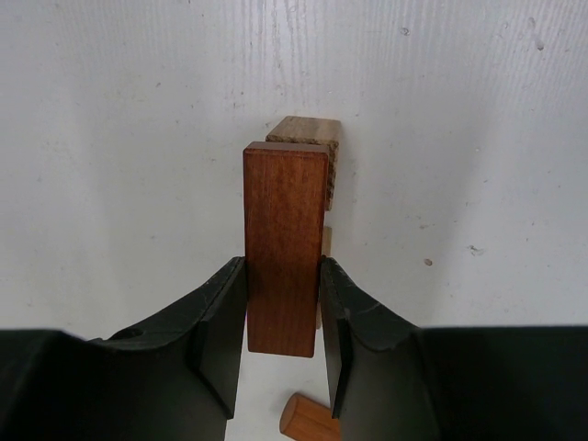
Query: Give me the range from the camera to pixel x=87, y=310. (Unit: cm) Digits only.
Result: 27.0
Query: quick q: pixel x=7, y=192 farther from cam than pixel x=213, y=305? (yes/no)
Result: Yes.
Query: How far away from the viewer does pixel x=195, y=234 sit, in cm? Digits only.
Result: 23.2
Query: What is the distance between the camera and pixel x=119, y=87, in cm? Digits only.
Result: 19.8
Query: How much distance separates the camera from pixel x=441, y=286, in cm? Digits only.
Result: 22.6
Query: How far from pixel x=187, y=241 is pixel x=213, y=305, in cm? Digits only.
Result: 15.0
